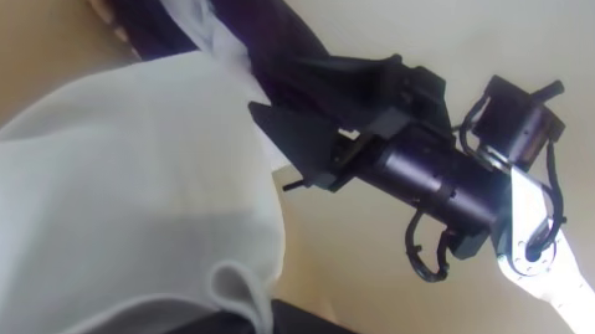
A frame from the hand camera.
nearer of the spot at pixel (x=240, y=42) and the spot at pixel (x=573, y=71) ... The spot at pixel (x=240, y=42).
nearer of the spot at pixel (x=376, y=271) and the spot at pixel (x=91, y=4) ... The spot at pixel (x=91, y=4).
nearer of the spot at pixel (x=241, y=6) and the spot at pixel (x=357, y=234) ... The spot at pixel (x=241, y=6).
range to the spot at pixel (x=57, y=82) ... 12.0 inches.
